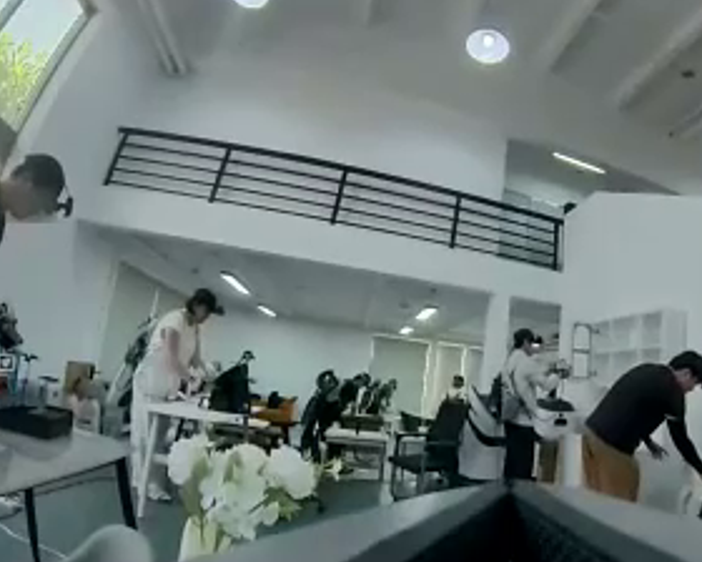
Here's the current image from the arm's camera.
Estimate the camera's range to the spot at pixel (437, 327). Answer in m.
Looks like 5.956 metres.
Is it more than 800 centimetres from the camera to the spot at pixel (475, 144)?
no
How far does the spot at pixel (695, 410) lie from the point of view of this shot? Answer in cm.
Roughly 183.3 centimetres.
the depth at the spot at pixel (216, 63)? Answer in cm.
The depth is 519.6 centimetres.
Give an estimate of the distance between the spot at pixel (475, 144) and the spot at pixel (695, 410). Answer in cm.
Close to 418.9 centimetres.
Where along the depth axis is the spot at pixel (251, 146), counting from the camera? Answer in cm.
483.4 centimetres.
